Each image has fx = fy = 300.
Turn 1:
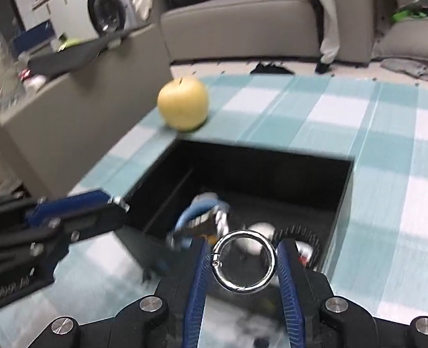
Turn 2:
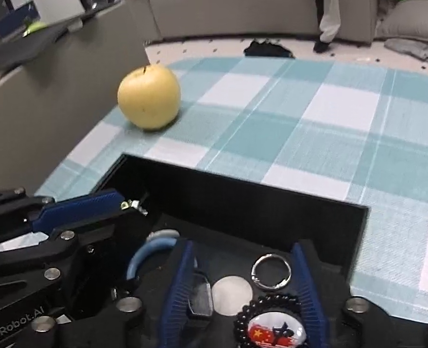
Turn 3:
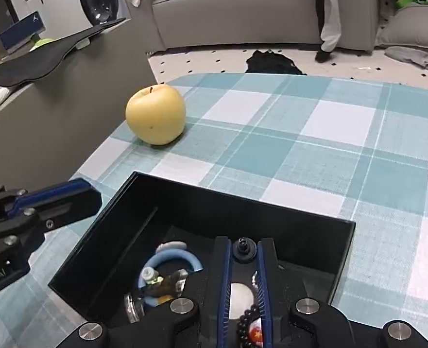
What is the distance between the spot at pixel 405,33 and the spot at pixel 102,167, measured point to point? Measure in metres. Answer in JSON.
{"estimate_m": 1.271}

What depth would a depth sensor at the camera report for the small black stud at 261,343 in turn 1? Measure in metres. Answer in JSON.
{"estimate_m": 0.195}

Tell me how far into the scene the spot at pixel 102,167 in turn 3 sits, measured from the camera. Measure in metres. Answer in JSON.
{"estimate_m": 0.393}

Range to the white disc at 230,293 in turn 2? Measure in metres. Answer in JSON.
{"estimate_m": 0.193}

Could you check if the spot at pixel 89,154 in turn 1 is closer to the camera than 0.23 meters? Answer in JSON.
{"estimate": false}

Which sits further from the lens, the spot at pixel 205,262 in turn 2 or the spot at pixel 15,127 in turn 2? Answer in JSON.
{"estimate": "spot at pixel 15,127 in turn 2"}

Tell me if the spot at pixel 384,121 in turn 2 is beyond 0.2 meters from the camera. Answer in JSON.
{"estimate": true}

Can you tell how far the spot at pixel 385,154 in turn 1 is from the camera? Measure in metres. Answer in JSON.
{"estimate_m": 0.302}

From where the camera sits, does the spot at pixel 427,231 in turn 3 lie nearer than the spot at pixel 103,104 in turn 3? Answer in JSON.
{"estimate": true}

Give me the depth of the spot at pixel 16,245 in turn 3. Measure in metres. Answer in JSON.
{"estimate_m": 0.113}

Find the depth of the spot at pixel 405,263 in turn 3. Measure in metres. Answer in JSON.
{"estimate_m": 0.189}

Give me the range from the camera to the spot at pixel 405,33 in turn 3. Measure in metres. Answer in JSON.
{"estimate_m": 0.980}

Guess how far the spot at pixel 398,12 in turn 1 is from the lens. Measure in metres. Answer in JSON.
{"estimate_m": 1.227}

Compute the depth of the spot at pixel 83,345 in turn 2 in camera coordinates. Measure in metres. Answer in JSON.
{"estimate_m": 0.067}

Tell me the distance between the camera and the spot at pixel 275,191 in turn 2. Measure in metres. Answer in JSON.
{"estimate_m": 0.159}

